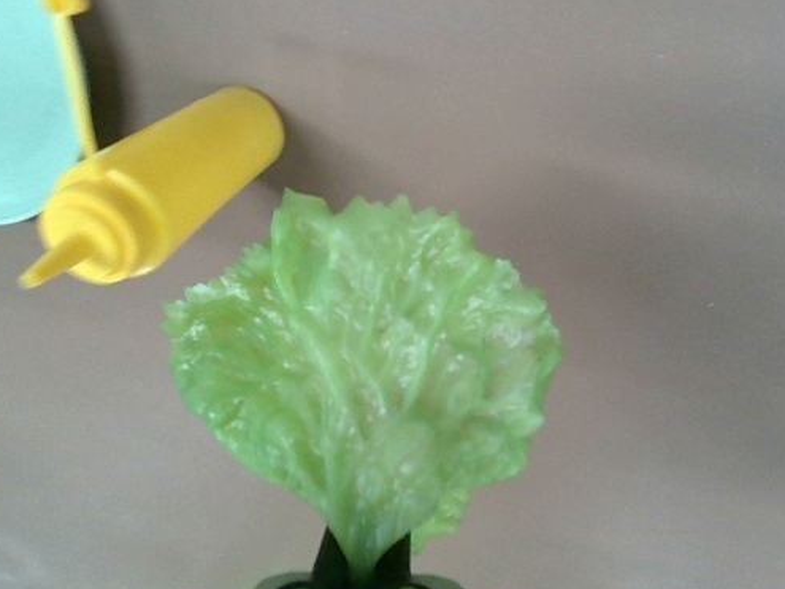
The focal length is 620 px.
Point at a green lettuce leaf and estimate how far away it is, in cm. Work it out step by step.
Location: (371, 361)
Edges: (259, 247), (493, 481)
Size in the image = sqrt((493 - 259)^2 + (481 - 247)^2) = 331 px
Real size: about 8.1 cm
Distance = focal length * real size / size in the image = 620 * 8.1 / 331 = 15.2 cm
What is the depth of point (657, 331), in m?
0.37
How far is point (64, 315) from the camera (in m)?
0.45
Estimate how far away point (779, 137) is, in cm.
30.5
